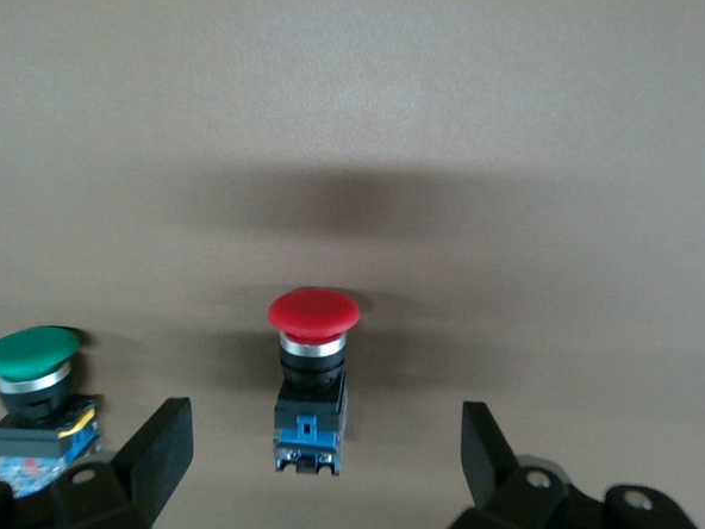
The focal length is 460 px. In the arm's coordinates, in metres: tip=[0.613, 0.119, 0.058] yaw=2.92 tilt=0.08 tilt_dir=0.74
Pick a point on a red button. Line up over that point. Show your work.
Red button: at (312, 315)
Spot straight below the gripper: (339, 369)
Error right in the picture ≈ -0.011 m
Error up in the picture ≈ 0.024 m
Picture right, in the arm's axes = (cos(yaw), sin(yaw)) = (cos(2.92), sin(2.92)) = (-0.976, 0.220)
Picture up, in the arm's axes = (-sin(yaw), cos(yaw)) = (-0.220, -0.976)
Move = error right × picture right + error up × picture up = -0.011 × (-0.976, 0.220) + 0.024 × (-0.220, -0.976) = (0.005, -0.026) m
New position = tip + move = (0.613, 0.119) + (0.005, -0.026) = (0.618, 0.093) m
Distance to move = √(0.005² + (-0.026)²) = 0.026 m
Lined up before moving (within 0.02 m)? 0.026 ≥ 0.02, so no
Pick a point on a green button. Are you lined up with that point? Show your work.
Green button: at (26, 355)
Spot straight below the gripper: (339, 369)
Error right in the picture ≈ -0.142 m
Error up in the picture ≈ 0.003 m
Picture right, in the arm's axes = (cos(yaw), sin(yaw)) = (cos(2.92), sin(2.92)) = (-0.976, 0.220)
Picture up, in the arm's axes = (-sin(yaw), cos(yaw)) = (-0.220, -0.976)
Move = error right × picture right + error up × picture up = -0.142 × (-0.976, 0.220) + 0.003 × (-0.220, -0.976) = (0.138, -0.034) m
New position = tip + move = (0.613, 0.119) + (0.138, -0.034) = (0.751, 0.085) m
Distance to move = √(0.138² + (-0.034)²) = 0.142 m
Lined up (within 0.02 m)? 0.142 ≥ 0.02, so no
